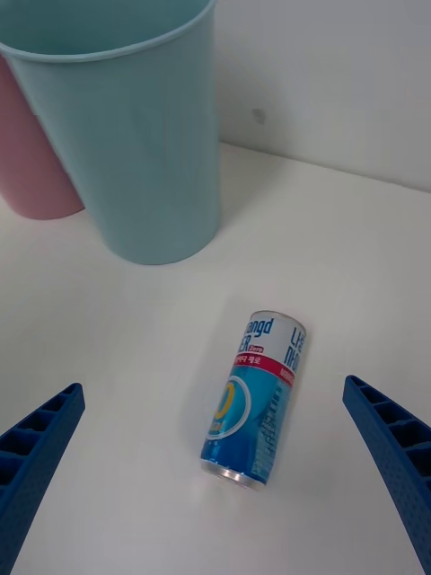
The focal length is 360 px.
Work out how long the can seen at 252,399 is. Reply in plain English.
Around 5.3 inches long.
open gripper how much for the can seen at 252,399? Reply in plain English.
The can seen at 252,399: about 2.0 inches.
